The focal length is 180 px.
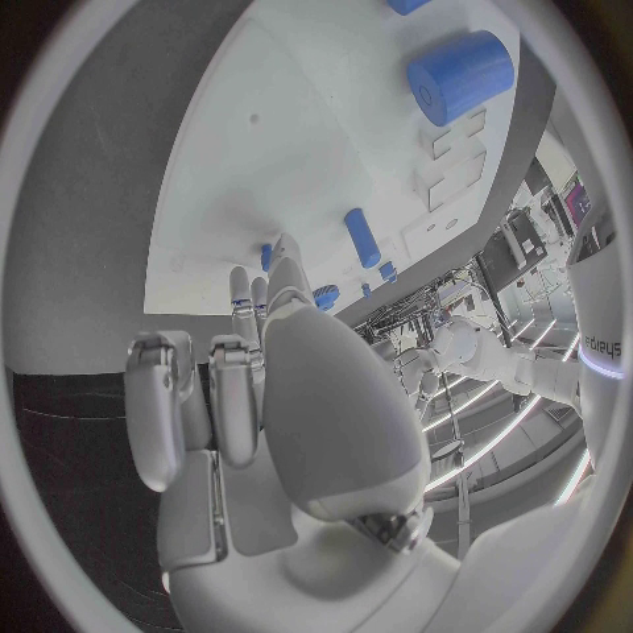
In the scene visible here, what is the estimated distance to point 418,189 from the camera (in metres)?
0.13

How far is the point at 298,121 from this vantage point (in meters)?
0.07

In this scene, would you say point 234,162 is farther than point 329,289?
No

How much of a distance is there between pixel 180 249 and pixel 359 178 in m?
0.14

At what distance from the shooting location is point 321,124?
0.07 meters

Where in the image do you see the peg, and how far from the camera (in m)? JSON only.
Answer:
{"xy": [359, 238], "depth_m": 0.128}

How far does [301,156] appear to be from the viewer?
83mm

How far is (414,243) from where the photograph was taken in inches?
9.46

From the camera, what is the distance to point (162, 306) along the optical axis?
0.515ft

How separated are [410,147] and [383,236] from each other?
103 millimetres

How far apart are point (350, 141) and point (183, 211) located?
0.10 meters

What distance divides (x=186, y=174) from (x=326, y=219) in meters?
0.10

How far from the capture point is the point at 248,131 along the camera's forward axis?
0.06 m

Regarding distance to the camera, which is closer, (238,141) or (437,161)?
(238,141)

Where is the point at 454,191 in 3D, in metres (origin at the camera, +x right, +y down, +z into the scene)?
(0.170, -0.116, 0.148)

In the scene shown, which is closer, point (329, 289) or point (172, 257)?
point (172, 257)

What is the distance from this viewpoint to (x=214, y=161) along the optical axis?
0.07 m

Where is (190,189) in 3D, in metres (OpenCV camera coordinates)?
(-0.065, -0.055, 0.075)

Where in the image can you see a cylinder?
[459, 74]
